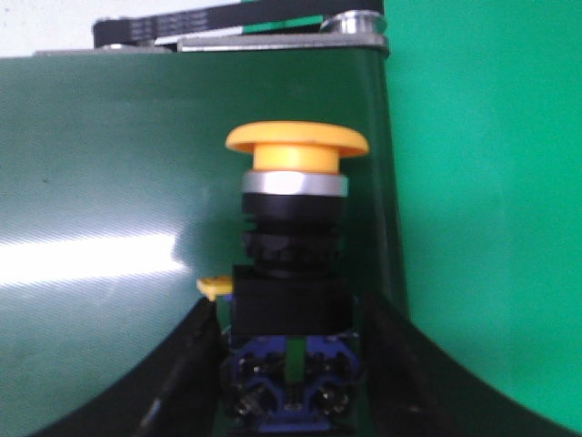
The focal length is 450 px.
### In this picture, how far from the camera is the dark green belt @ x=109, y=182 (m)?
roughly 0.158 meters

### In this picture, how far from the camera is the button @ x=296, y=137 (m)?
roughly 0.103 meters

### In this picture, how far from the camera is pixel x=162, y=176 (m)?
roughly 0.161 meters

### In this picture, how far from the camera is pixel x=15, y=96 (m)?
roughly 0.157 meters

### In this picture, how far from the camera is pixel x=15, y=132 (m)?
roughly 0.156 meters

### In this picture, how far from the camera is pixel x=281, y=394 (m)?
roughly 0.101 meters

